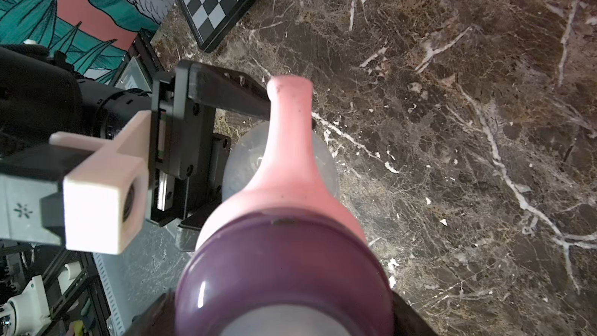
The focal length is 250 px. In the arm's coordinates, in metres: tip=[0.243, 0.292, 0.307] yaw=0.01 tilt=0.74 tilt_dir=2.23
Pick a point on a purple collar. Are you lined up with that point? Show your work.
Purple collar: at (282, 272)
Going straight down, the gripper lands at: (274, 305)
Offset right in the picture ≈ 0.018 m
Offset up in the picture ≈ 0.022 m
Picture right, in the arm's axes = (cos(yaw), sin(yaw)) = (cos(0.01), sin(0.01)) = (1.000, 0.010)
Picture up, in the arm's axes = (-sin(yaw), cos(yaw)) = (-0.010, 1.000)
Move = offset right * picture right + offset up * picture up = 0.018 * (1.000, 0.010) + 0.022 * (-0.010, 1.000) = (0.018, 0.022) m
Goal = tip + move = (0.243, 0.292) + (0.018, 0.022) = (0.261, 0.314) m
Length of the move = sqrt(0.018^2 + 0.022^2) = 0.028 m
Lined up (within 0.02 m)? 0.028 >= 0.02, so no
